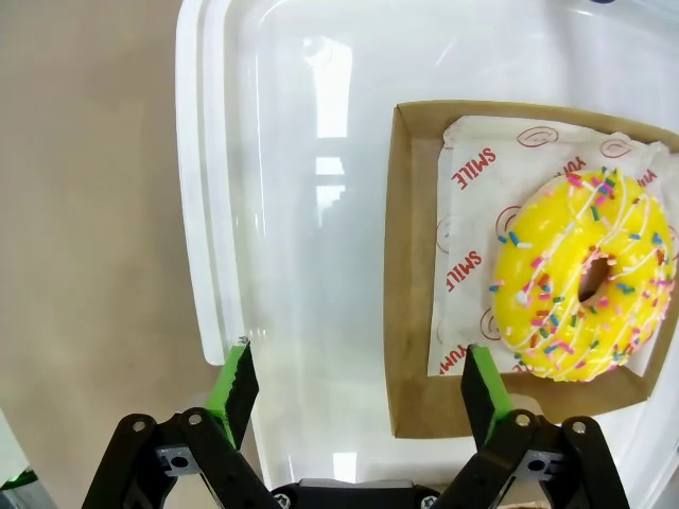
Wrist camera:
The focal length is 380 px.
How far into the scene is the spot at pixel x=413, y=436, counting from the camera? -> 5.7in
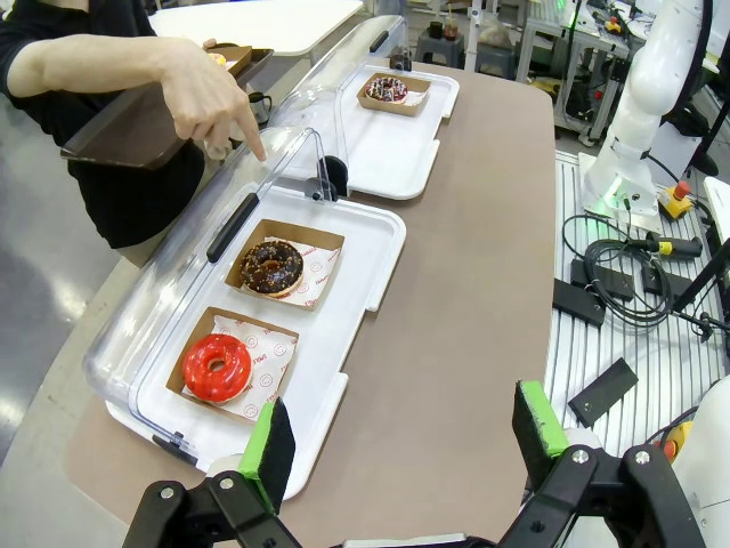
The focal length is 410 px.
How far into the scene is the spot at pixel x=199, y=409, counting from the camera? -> 19.1in
